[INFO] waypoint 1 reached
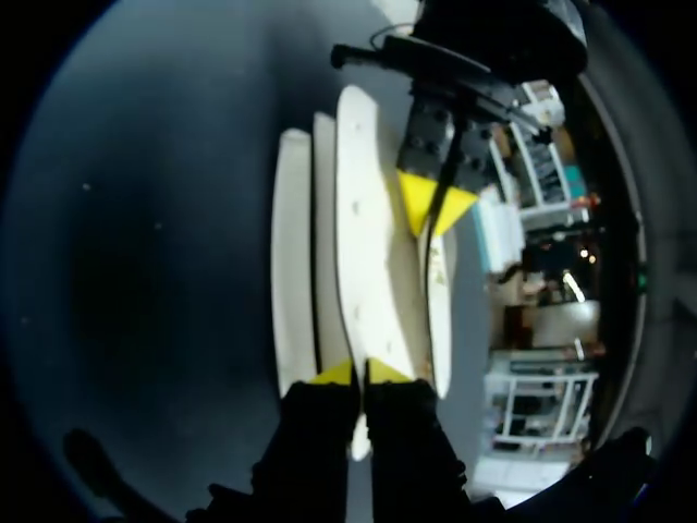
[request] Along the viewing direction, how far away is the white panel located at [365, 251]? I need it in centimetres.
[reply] 11.3 centimetres
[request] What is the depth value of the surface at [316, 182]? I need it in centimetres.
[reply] 14.3 centimetres
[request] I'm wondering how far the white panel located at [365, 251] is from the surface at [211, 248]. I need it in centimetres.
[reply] 8.0 centimetres
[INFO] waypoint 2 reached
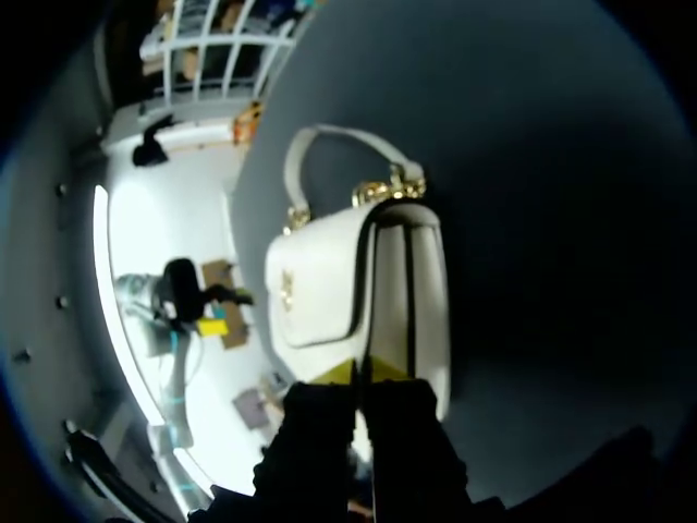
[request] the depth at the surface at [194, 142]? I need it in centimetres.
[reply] 211.6 centimetres
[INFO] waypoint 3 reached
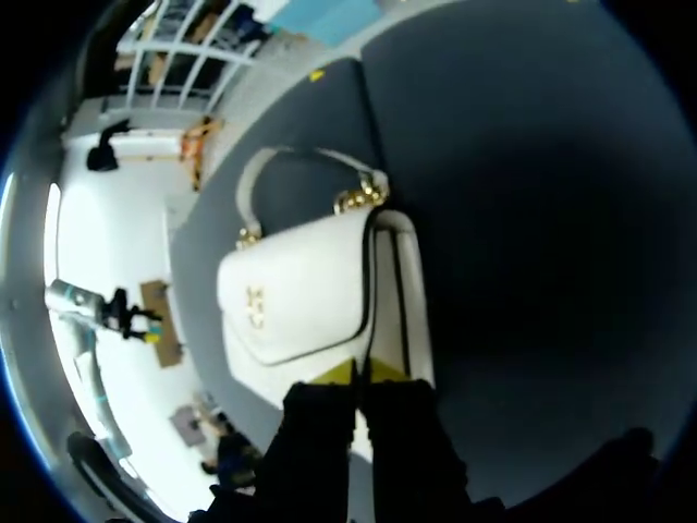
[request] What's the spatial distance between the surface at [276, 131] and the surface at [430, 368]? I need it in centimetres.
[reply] 26.3 centimetres
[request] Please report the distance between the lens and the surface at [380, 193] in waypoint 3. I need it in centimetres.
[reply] 14.0 centimetres
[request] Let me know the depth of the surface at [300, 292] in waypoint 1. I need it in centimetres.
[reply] 13.0 centimetres
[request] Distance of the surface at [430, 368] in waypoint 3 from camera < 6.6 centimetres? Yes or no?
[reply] No
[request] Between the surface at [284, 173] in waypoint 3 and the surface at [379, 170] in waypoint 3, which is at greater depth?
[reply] The surface at [284, 173] in waypoint 3
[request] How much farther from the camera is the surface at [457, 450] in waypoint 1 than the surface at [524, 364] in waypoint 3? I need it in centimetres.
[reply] 22.9 centimetres
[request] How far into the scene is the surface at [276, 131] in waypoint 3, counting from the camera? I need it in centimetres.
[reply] 20.7 centimetres
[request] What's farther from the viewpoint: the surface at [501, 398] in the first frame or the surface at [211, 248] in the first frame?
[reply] The surface at [501, 398] in the first frame
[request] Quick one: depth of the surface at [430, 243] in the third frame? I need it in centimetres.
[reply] 12.8 centimetres
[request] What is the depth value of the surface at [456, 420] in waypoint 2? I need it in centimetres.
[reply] 13.6 centimetres
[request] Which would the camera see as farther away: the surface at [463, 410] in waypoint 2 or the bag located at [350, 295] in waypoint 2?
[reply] The surface at [463, 410] in waypoint 2
